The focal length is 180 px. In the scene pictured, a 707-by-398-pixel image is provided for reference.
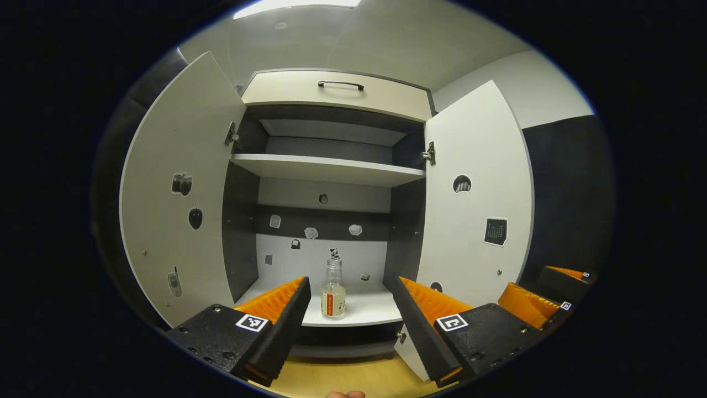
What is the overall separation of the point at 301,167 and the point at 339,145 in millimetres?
249

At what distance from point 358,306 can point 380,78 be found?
736 millimetres

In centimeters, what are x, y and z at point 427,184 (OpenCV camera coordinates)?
(17.4, -4.4, 38.4)

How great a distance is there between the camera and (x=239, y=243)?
40.2 centimetres

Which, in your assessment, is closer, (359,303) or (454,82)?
(359,303)

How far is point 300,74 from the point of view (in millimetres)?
330

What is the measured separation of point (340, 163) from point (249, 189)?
30.3 centimetres

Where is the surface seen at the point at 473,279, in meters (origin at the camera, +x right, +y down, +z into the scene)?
(0.185, 0.137, 0.199)

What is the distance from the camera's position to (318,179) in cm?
56.3

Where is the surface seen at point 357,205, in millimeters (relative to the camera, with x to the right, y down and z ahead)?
(16, 16, 617)

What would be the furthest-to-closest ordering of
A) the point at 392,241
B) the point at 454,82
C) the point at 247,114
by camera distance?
1. the point at 454,82
2. the point at 392,241
3. the point at 247,114

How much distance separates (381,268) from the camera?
617 millimetres

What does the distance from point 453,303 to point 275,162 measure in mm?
422

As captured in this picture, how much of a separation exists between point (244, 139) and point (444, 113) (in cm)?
48.1

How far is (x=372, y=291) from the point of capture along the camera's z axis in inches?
21.29

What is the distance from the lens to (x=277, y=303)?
9.3cm

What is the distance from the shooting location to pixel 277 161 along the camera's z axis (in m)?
0.361

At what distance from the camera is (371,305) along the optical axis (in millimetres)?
433

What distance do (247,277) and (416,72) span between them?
217.1 centimetres

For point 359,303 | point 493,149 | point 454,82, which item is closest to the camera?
point 493,149

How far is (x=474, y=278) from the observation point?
19.8 centimetres

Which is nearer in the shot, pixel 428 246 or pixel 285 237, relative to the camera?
pixel 428 246

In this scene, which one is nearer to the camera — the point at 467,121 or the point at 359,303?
the point at 467,121
